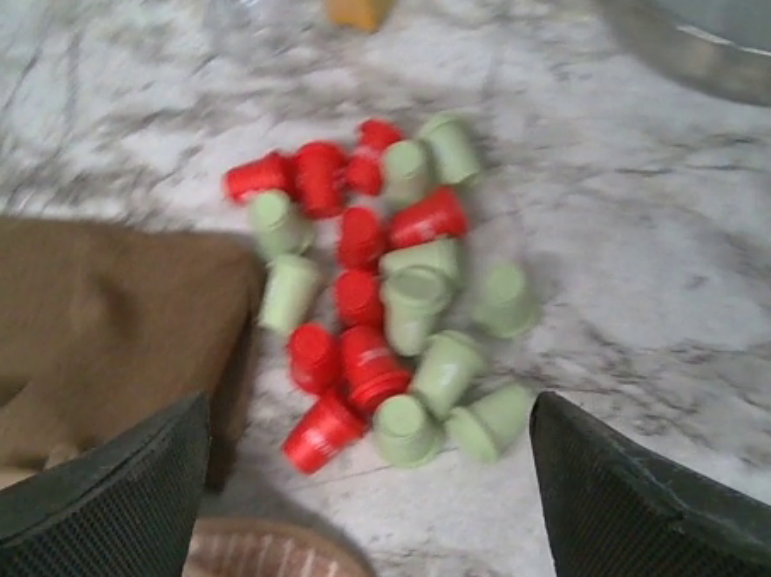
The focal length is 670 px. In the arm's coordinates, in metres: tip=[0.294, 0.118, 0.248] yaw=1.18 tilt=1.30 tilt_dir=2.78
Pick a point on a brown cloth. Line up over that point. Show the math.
Brown cloth: pixel (14, 339)
Where the gripper would land: (431, 542)
Error right in the image ≈ -0.271 m
Error up in the image ≈ 0.134 m
Image right, in the arm's axes = (cos(yaw), sin(yaw)) = (cos(1.18), sin(1.18)) = (0.381, 0.925)
Image up, in the arm's axes = (-sin(yaw), cos(yaw)) = (-0.925, 0.381)
Move = error right × image right + error up × image up = -0.271 × (0.381, 0.925) + 0.134 × (-0.925, 0.381) = (-0.227, -0.200) m
New position = tip + move = (0.294, 0.118) + (-0.227, -0.200) = (0.067, -0.082) m
Distance to move = √((-0.227)² + (-0.200)²) = 0.303 m
Lined up already (within 0.02 m)? 0.303 ≥ 0.02, so no
